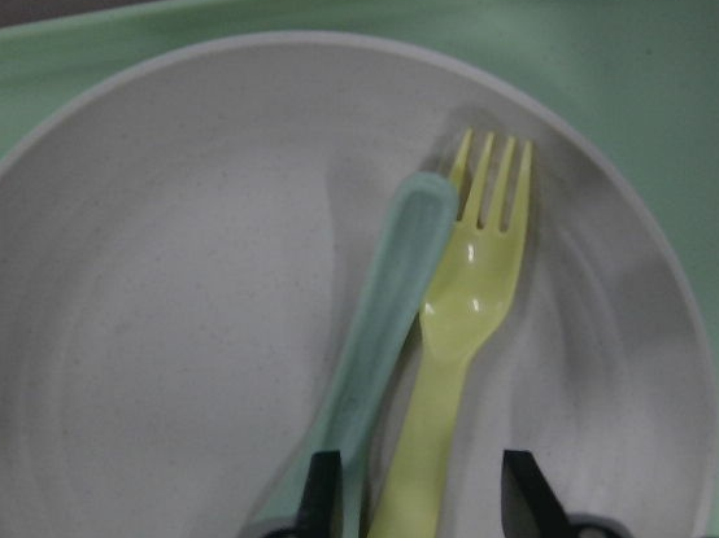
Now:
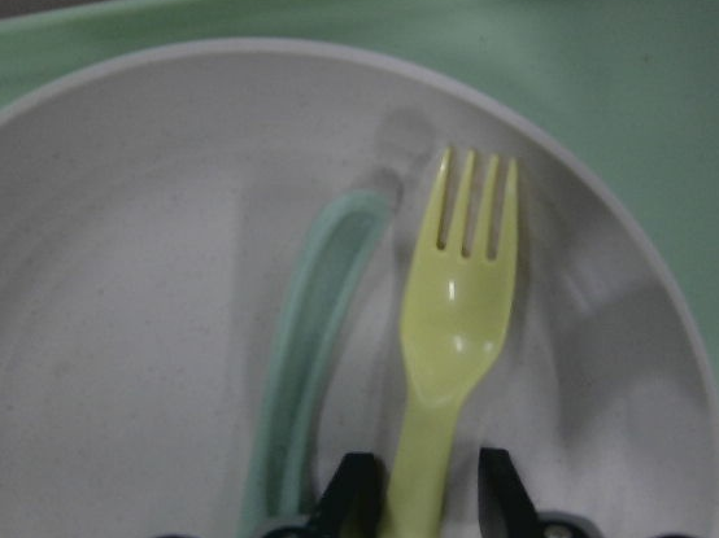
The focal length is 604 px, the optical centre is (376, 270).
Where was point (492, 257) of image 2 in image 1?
[504, 229]
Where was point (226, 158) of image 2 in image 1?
[272, 140]
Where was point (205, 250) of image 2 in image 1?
[252, 222]
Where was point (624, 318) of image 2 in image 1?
[627, 284]
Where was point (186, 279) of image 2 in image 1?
[234, 248]
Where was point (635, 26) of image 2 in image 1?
[640, 22]
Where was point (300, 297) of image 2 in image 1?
[335, 265]
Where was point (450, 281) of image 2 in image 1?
[470, 250]
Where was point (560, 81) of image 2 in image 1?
[571, 72]
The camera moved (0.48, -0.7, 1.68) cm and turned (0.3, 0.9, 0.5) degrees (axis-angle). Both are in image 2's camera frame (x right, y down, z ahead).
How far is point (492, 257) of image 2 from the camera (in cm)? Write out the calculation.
Match in image 1: (504, 229)
Lens distortion: small
With the camera's turn undone = (504, 229) rotated by (-0.3, -0.9, -0.5) degrees = (494, 231)
Shift in y = 231 - 257 = -26 px
Pixels from centre = 231 - 270 = -39 px
Depth = (focal length * move down - pixels from centre * move ahead) / shift = (604 * (-0.7) - (-39) * 1.68) / (-26) = (-422.8 - (-65.52)) / (-26) = -357.28 / (-26) = 13.7 cm
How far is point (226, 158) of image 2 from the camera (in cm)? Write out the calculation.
Match in image 1: (272, 140)
Lens distortion: small
With the camera's turn undone = (272, 140) rotated by (-0.3, -0.9, -0.5) degrees = (261, 144)
Shift in x = 261 - 226 = 35 px
Pixels from centre = 261 - 376 = -115 px
Depth = (focal length * move right - pixels from centre * move ahead) / shift = (604 * 0.48 - (-115) * 1.68) / 35 = (289.92 - (-193.2)) / 35 = 483.12 / 35 = 13.8 cm
